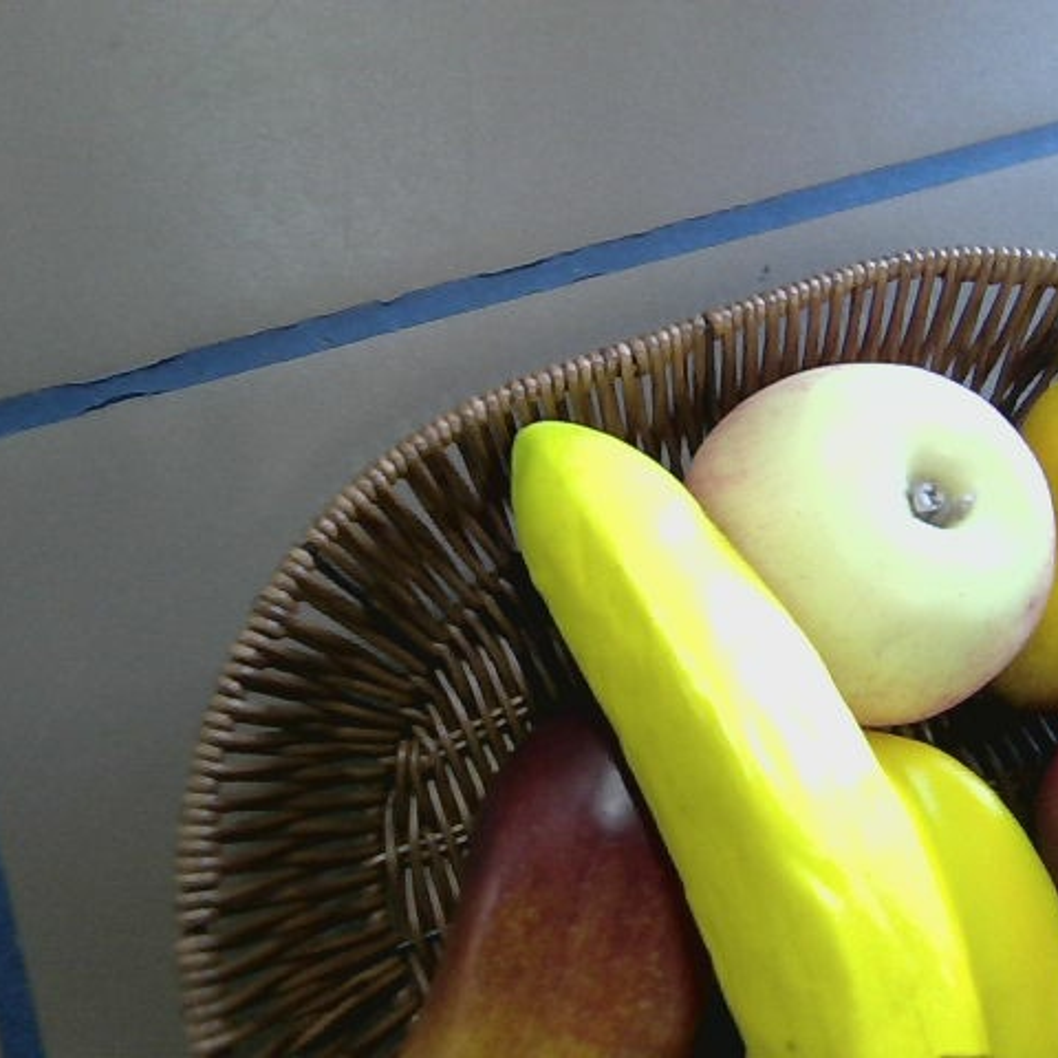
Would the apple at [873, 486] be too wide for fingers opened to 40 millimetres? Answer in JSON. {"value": true}
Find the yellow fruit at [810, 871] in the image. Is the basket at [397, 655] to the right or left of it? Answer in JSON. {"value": "left"}
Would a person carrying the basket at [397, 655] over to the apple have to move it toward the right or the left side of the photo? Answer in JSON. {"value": "right"}
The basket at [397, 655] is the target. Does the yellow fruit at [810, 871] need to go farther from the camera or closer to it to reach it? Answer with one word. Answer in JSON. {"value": "farther"}
